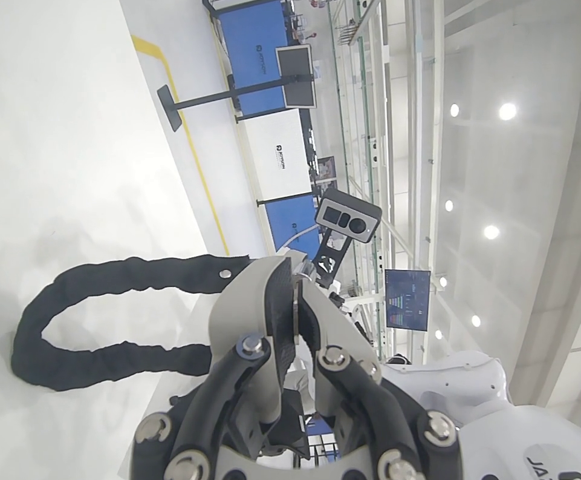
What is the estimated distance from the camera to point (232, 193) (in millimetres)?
3834

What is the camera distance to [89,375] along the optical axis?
0.223 metres

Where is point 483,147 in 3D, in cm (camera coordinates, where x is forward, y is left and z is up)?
(384.6, -253.2, 122.3)

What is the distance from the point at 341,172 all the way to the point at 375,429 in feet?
19.593

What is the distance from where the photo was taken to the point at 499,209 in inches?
145.06

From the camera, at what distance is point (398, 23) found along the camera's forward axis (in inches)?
184.91

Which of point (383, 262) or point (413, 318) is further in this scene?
point (383, 262)

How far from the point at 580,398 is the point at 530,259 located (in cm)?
182.0

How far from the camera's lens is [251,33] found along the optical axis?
409.7cm

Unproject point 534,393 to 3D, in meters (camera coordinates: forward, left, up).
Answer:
(3.425, -3.260, -2.005)

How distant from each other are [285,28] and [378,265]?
157.86 inches

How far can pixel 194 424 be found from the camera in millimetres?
63

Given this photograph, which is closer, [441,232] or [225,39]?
[225,39]

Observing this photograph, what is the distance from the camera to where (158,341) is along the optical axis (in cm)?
40.0

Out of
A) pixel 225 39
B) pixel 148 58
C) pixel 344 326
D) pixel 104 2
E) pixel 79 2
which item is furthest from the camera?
pixel 225 39

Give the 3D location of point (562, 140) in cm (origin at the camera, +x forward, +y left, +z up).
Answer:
(283.8, -273.2, 101.8)

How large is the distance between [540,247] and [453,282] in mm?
1641

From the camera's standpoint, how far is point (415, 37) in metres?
4.262

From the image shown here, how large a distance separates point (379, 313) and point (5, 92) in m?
5.403

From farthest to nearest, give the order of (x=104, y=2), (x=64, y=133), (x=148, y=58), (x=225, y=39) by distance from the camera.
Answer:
1. (x=225, y=39)
2. (x=148, y=58)
3. (x=104, y=2)
4. (x=64, y=133)

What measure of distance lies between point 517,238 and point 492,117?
1533mm

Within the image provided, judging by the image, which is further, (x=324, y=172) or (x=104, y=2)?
(x=324, y=172)

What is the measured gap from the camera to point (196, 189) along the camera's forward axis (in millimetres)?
2843
